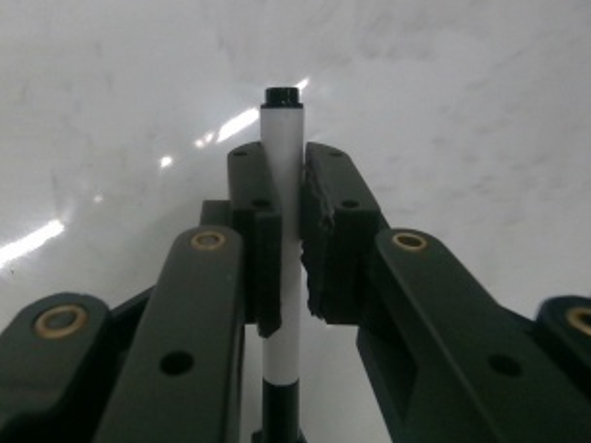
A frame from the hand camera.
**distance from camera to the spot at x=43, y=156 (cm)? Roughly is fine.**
11 cm

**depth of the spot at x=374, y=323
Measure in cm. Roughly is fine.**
8 cm

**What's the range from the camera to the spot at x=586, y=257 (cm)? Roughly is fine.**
20 cm

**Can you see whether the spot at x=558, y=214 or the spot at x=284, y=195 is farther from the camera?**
the spot at x=558, y=214

